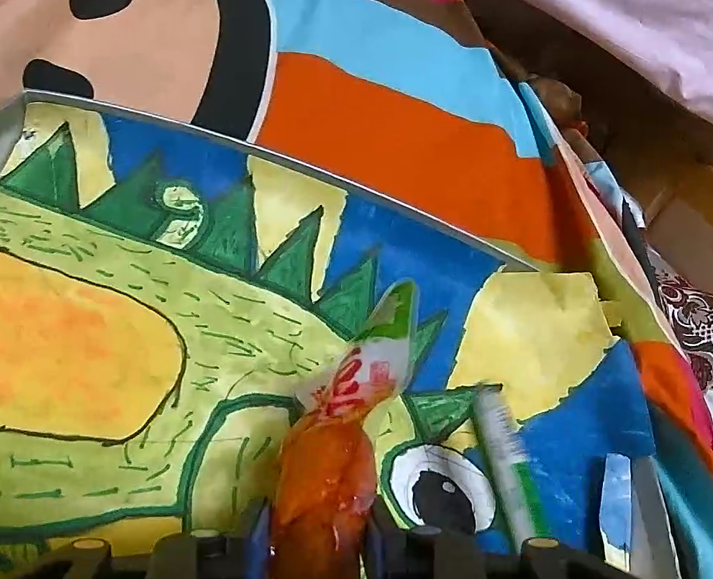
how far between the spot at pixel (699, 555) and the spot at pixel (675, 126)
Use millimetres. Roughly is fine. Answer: 518mm
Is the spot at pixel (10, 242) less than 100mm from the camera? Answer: No
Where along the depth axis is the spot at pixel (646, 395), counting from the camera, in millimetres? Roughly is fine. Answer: 269mm
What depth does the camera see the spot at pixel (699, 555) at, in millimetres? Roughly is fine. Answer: 213mm
